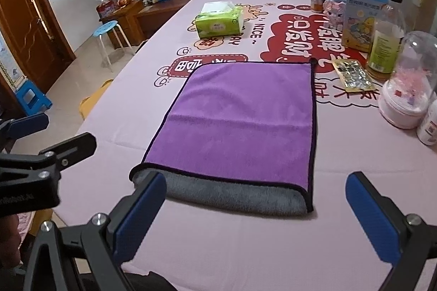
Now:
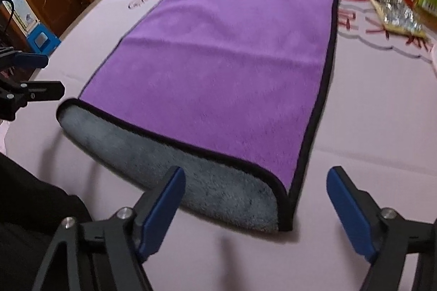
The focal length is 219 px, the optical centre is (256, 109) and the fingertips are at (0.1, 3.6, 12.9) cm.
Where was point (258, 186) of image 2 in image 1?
[293, 193]
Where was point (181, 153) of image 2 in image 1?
[247, 185]
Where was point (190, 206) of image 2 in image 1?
[259, 211]
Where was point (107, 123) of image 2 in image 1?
[187, 177]
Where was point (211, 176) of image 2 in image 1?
[267, 193]
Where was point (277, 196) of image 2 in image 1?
[303, 195]
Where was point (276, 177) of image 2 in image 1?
[301, 187]
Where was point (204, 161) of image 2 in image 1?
[262, 187]
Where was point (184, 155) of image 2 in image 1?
[249, 186]
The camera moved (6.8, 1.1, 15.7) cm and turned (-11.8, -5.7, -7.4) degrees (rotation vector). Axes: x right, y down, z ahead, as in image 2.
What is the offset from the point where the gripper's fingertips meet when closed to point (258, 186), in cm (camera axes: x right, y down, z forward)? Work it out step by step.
Match in image 1: (293, 193)
Lens distortion: small
With the camera's turn undone = (293, 193) rotated by (11.8, 5.7, 7.4) degrees = (305, 151)
Disparity in x = 305 - 258 = 47 px
Pixels from centre = 305 - 256 = 49 px
Depth = (focal length * move right - pixels from centre * move ahead) / disparity = (219 * 6.8 - 49 * 15.7) / 47 = (1489.2 - 769.3) / 47 = 719.9 / 47 = 15.3 cm
Right of the camera: about 0.2 cm
Down from the camera: about 5.6 cm
Offset = (right, down, depth) - fingertips = (0.2, 5.6, 15.3) - (0.1, 3.6, 12.9) = (0.1, 2.0, 2.4) cm
Between the fingers? no
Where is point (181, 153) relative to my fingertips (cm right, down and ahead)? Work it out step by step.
Match in image 1: (247, 185)
Lens distortion: small
With the camera's turn undone = (247, 185) rotated by (11.8, 5.7, 7.4) degrees = (262, 137)
Disparity in x = 262 - 181 = 81 px
Pixels from centre = 262 - 256 = 6 px
Depth = (focal length * move right - pixels from centre * move ahead) / disparity = (219 * 6.8 - 6 * 15.7) / 81 = (1489.2 - 94.2) / 81 = 1395 / 81 = 17.2 cm
Right of the camera: about -6.3 cm
Down from the camera: about 3.6 cm
Offset = (right, down, depth) - fingertips = (-6.3, 3.6, 17.2) - (0.1, 3.6, 12.9) = (-6.4, 0.0, 4.3) cm
Between the fingers? no
